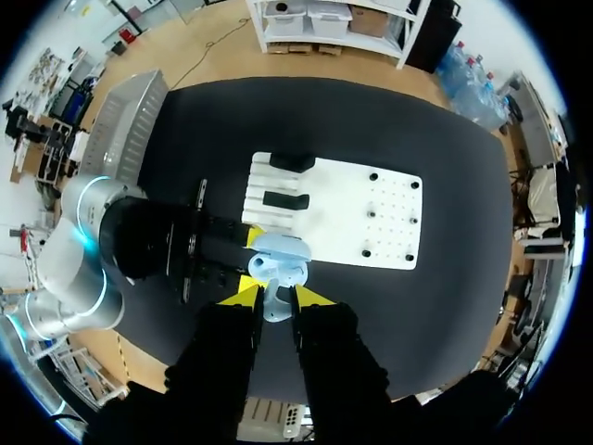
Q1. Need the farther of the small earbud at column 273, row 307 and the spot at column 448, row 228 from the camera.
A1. The spot at column 448, row 228

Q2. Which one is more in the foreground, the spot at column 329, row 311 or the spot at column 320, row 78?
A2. The spot at column 329, row 311

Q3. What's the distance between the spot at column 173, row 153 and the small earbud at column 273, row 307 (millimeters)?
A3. 374mm

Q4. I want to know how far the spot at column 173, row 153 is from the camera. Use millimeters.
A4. 341mm

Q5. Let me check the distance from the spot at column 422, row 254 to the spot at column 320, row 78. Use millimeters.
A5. 390mm

